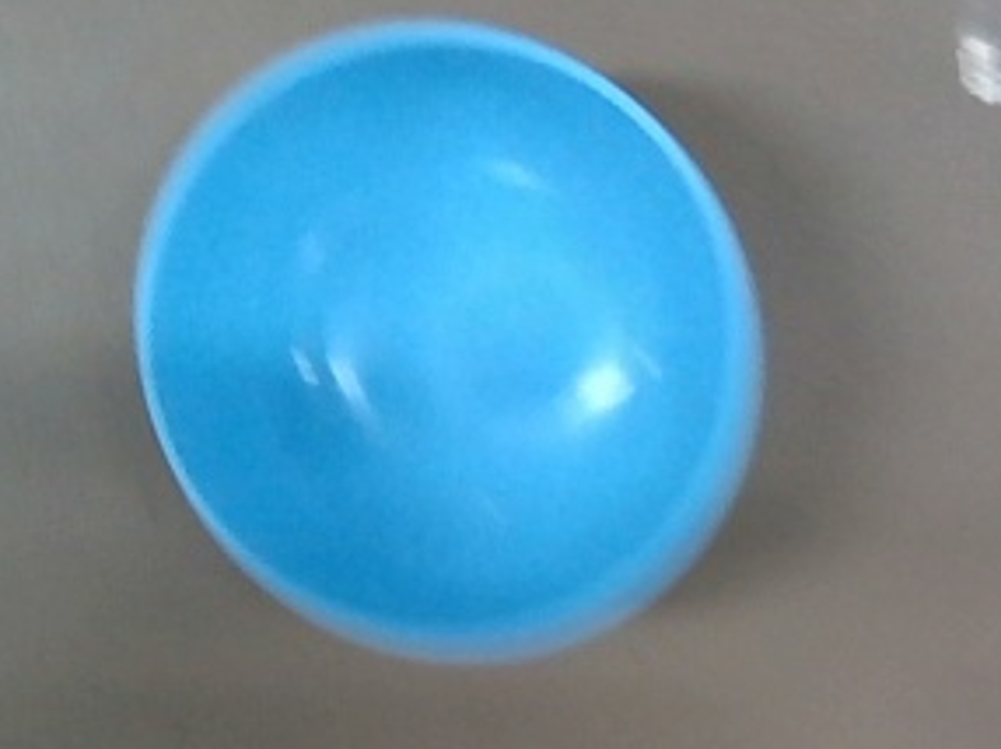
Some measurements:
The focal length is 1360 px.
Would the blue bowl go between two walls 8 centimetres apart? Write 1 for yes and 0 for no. 0
